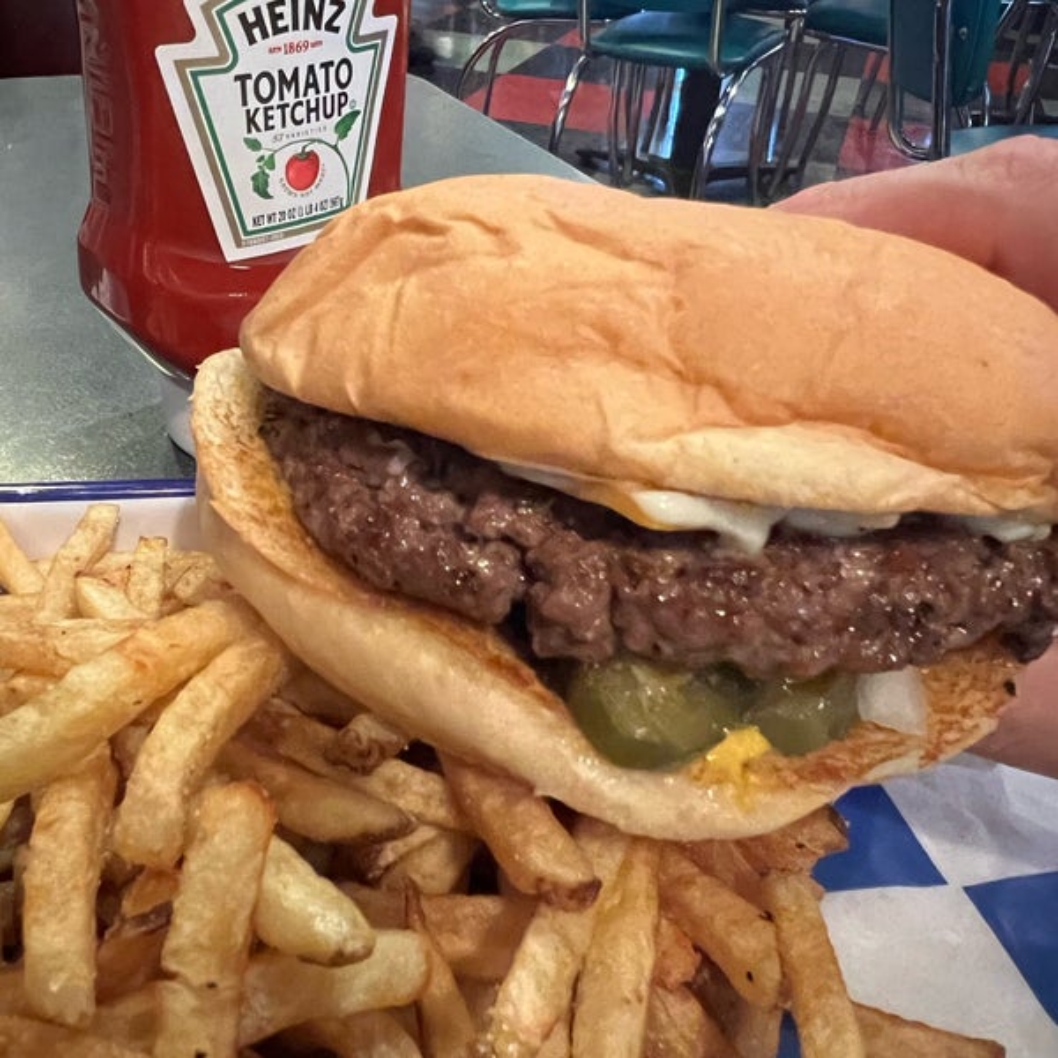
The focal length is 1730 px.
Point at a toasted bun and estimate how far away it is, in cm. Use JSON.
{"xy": [496, 683], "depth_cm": 21.5}
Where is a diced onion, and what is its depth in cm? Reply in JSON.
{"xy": [893, 700], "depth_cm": 23.0}
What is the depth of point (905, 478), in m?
0.209
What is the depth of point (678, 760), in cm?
21.9
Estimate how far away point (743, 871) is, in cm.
23.2
